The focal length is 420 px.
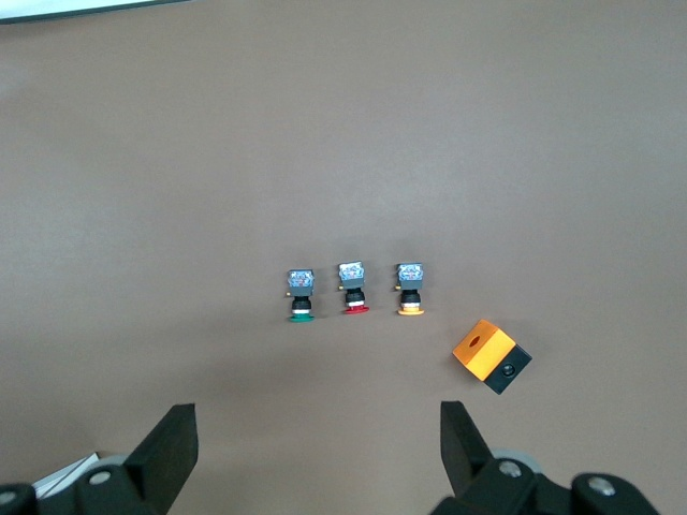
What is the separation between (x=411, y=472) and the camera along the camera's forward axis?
0.67 meters

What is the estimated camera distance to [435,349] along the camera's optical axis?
65.6cm

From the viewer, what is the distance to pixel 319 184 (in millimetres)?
639

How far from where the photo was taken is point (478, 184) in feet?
2.09

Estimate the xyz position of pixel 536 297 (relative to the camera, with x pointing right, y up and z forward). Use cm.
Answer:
(29.8, -6.1, 64.9)

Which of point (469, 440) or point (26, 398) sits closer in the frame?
point (469, 440)

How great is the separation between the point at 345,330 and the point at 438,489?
0.30 meters

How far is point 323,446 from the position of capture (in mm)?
665

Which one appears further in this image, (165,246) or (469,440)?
(165,246)

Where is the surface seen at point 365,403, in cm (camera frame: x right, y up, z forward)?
(3.1, -23.1, 66.1)

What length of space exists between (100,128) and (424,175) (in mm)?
504

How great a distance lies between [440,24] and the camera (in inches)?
24.46

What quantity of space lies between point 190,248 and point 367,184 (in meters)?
0.29

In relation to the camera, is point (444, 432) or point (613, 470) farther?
point (613, 470)

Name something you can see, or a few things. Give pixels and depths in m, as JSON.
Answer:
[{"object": "yellow button", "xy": [409, 290], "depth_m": 0.622}]

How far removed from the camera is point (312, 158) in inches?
25.03

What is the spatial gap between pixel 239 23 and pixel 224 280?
39.2 centimetres

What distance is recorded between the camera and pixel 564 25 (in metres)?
0.62
